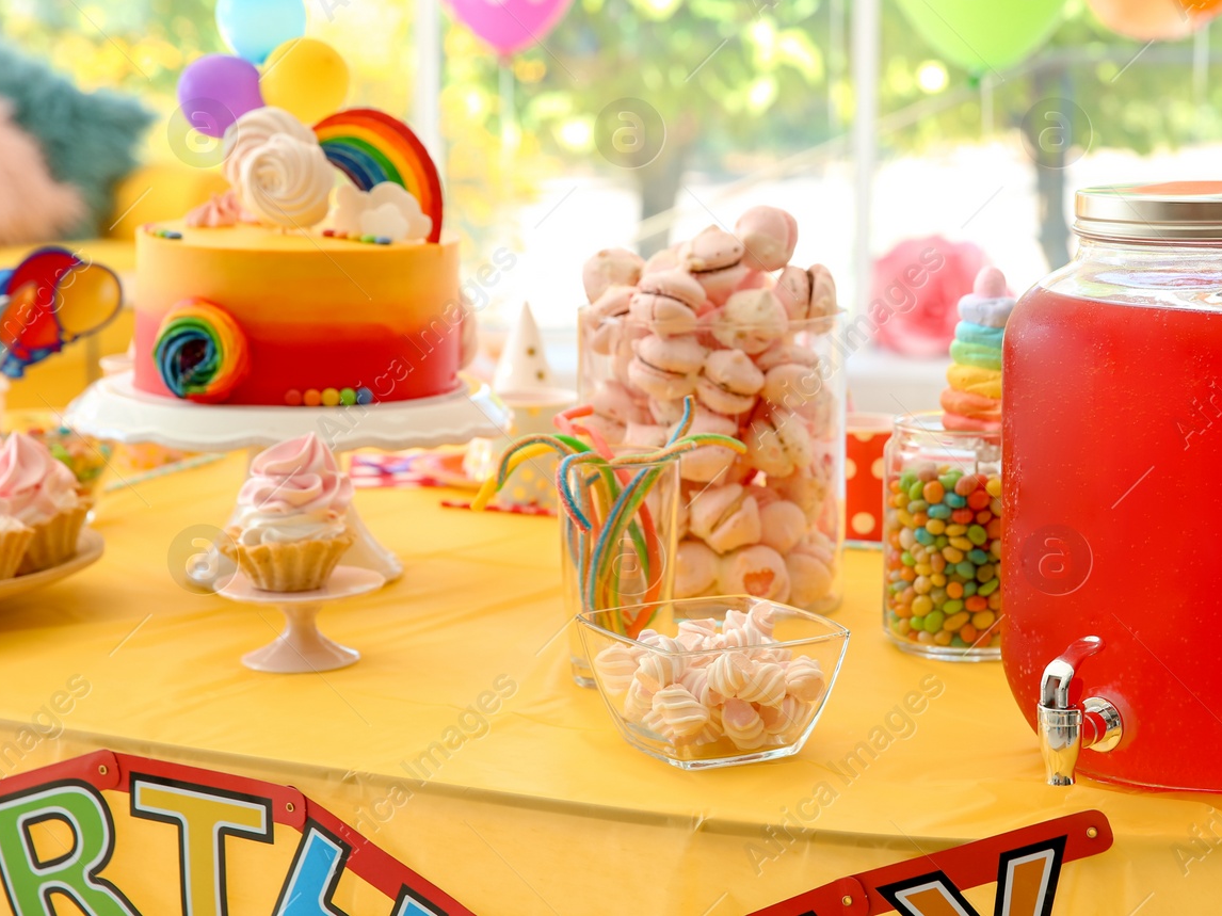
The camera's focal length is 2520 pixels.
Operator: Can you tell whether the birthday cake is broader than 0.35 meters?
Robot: No.
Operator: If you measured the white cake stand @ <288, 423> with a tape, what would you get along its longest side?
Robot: 0.27 meters.
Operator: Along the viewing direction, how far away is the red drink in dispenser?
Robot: 1.22 meters.
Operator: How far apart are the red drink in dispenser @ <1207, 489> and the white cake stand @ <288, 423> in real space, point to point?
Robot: 0.63 meters.
